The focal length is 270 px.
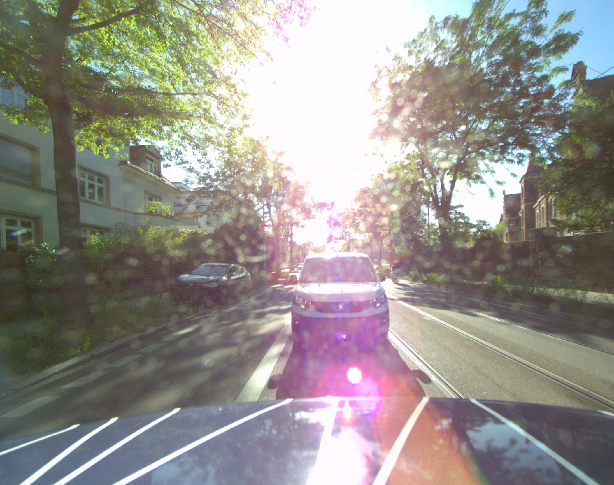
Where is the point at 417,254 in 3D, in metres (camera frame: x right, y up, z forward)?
(12.55, -1.37, 28.75)

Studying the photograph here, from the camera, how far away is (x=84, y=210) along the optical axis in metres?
16.4

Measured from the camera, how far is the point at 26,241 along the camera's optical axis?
13.9 meters

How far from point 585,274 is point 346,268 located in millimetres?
10752

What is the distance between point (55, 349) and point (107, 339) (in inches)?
29.8

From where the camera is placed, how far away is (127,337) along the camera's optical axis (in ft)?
20.2

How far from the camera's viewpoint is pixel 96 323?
6234mm

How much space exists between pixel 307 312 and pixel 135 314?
6285mm

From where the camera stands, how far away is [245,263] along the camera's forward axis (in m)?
27.9

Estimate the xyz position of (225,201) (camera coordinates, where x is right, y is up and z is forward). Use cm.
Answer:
(-458, 230, 1619)

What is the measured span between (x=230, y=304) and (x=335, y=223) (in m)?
62.4

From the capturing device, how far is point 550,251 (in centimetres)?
1099

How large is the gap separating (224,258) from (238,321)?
21016 millimetres

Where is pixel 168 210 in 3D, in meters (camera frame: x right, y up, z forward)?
(-10.58, 2.41, 22.27)

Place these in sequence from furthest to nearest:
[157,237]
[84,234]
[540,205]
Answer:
1. [540,205]
2. [157,237]
3. [84,234]

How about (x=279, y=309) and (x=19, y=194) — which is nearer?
(x=279, y=309)

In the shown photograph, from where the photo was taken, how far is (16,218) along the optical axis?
13248mm

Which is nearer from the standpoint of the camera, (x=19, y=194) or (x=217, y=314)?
(x=217, y=314)

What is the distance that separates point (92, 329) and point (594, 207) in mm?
25141

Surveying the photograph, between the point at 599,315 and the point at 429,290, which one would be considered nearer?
the point at 599,315

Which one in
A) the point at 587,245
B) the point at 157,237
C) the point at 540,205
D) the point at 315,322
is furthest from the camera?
the point at 540,205

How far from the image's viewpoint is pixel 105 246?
37.8 ft

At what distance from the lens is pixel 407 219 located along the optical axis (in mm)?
40040
